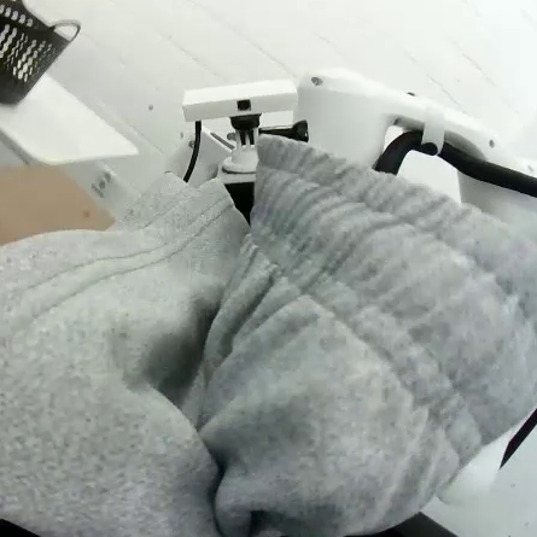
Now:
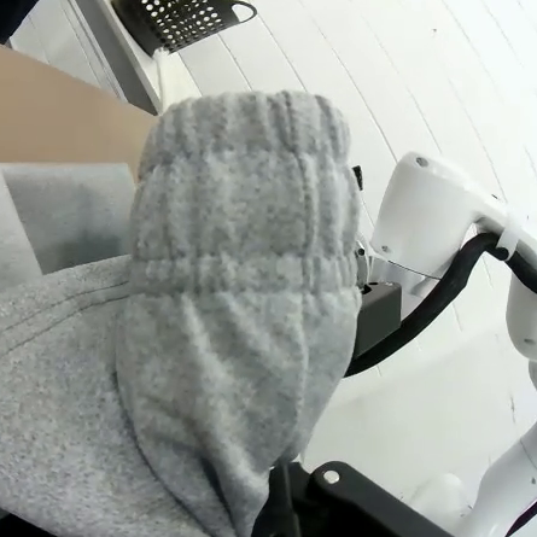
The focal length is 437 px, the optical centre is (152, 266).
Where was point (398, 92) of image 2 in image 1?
[282, 20]
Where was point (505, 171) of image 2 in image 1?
[418, 50]
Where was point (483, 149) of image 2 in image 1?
[387, 37]
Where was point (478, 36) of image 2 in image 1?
out of view
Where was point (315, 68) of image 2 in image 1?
[194, 33]
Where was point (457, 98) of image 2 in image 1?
[342, 0]
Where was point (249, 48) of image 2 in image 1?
[126, 42]
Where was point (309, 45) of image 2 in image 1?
[180, 14]
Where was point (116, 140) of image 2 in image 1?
out of view
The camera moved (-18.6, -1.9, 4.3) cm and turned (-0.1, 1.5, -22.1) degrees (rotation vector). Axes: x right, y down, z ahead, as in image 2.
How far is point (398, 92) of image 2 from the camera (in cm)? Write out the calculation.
Match in image 1: (282, 20)
Lens distortion: too large to triangulate
Estimated depth ≈ 148.5 cm
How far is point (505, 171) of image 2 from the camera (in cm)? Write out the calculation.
Match in image 1: (418, 50)
Lens distortion: too large to triangulate
Estimated depth ≈ 139.2 cm
